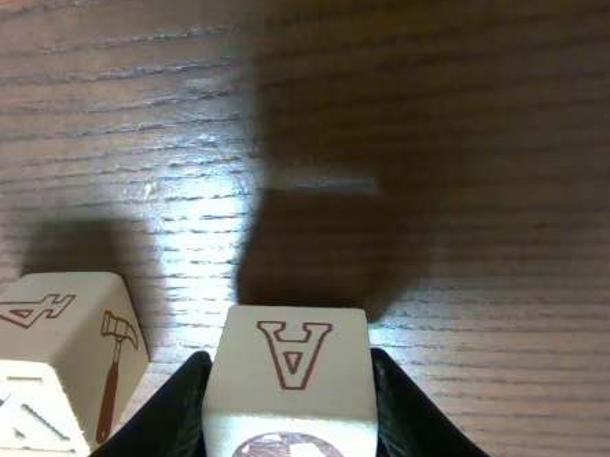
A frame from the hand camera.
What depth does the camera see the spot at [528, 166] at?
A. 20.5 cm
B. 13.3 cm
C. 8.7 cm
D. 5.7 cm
C

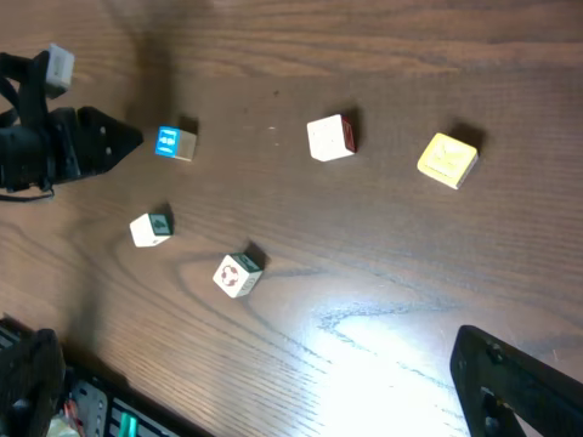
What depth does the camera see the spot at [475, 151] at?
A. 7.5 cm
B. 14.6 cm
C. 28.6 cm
C

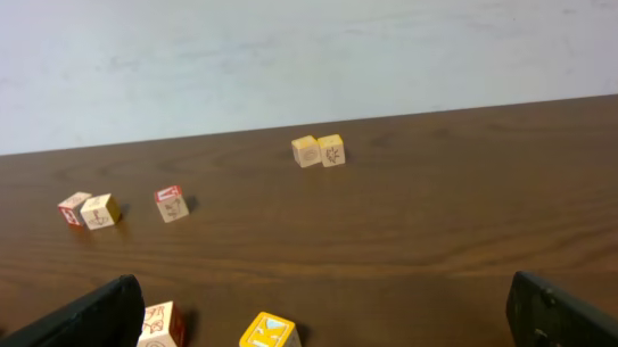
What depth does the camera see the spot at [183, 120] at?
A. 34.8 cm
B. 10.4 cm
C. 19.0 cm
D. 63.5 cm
D

